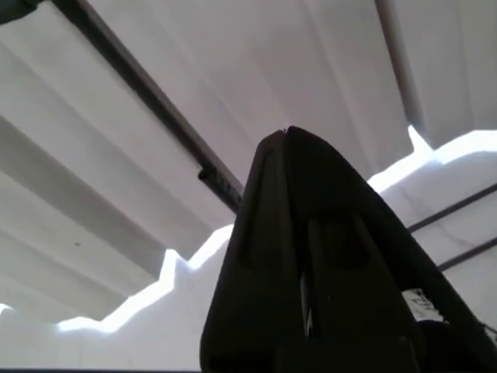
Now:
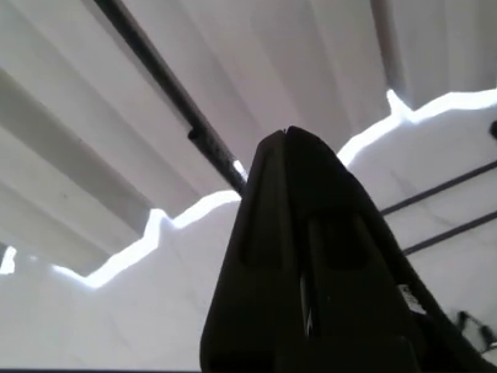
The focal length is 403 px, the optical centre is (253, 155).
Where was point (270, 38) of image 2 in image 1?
[272, 73]
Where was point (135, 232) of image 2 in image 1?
[150, 274]
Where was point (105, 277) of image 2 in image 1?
[120, 320]
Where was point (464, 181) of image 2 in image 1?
[479, 200]
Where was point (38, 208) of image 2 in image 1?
[50, 257]
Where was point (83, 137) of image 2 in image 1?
[91, 183]
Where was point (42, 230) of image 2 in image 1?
[54, 278]
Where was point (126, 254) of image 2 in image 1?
[141, 296]
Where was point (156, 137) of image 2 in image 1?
[165, 177]
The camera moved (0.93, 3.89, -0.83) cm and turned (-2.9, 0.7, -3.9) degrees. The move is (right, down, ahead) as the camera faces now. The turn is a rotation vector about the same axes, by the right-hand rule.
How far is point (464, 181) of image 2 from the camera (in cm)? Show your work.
Match in image 1: (479, 200)
Lens distortion: small
Corrected for the turn = (479, 200) rotated by (2.9, -0.7, 3.9) degrees = (469, 194)
Parallax in y = 194 − 181 = 13 px
Pixels from centre = 194 − 155 = 39 px
Depth = (focal length × move down − pixels from centre × move ahead) / parallax = (403 × 3.89 − 39 × (-0.83)) / 13 = (1567.67 − (-32.37)) / 13 = 1600.04 / 13 = 123.1 cm
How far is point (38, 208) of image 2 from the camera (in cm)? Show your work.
Match in image 1: (50, 257)
Lens distortion: small
Corrected for the turn = (50, 257) rotated by (2.9, -0.7, 3.9) degrees = (40, 222)
Parallax in y = 222 − 208 = 14 px
Pixels from centre = 222 − 155 = 67 px
Depth = (focal length × move down − pixels from centre × move ahead) / parallax = (403 × 3.89 − 67 × (-0.83)) / 14 = (1567.67 − (-55.61)) / 14 = 1623.28 / 14 = 115.9 cm
